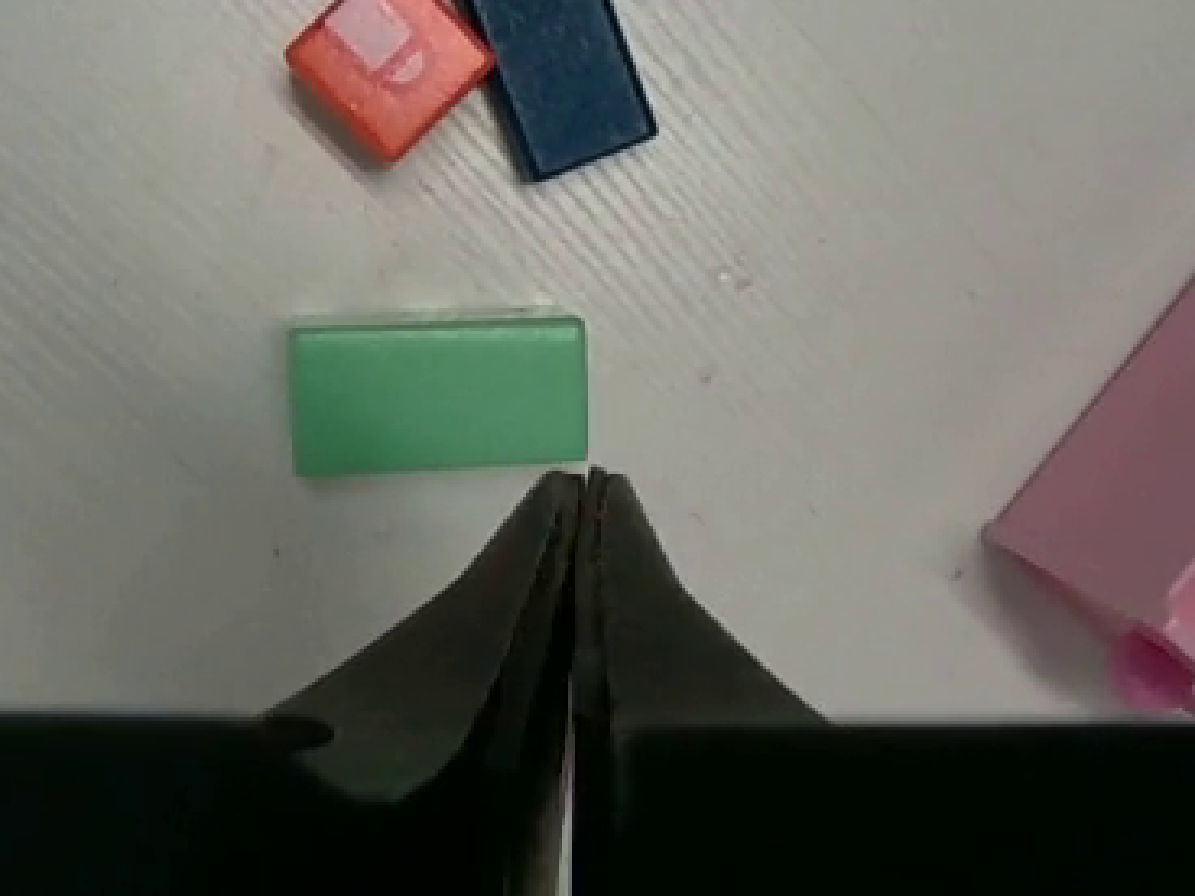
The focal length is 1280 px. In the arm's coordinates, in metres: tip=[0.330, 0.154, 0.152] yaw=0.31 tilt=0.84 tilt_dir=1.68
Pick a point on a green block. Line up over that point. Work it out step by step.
Green block: at (446, 391)
Spot straight below the gripper: (488, 406)
Gap right in the image ≈ -0.007 m
Gap up in the image ≈ 0.003 m
Image right, in the arm's axes = (cos(yaw), sin(yaw)) = (cos(0.31), sin(0.31)) = (0.952, 0.305)
Image up, in the arm's axes = (-sin(yaw), cos(yaw)) = (-0.305, 0.952)
Move = gap right × image right + gap up × image up = -0.007 × (0.952, 0.305) + 0.003 × (-0.305, 0.952) = (-0.008, 0.001) m
Target = tip + move = (0.330, 0.154) + (-0.008, 0.001) = (0.322, 0.155) m
Distance to move = √((-0.008)² + 0.001²) = 0.008 m
Lined up before moving (within 0.02 m)? 0.008 < 0.02, so yes
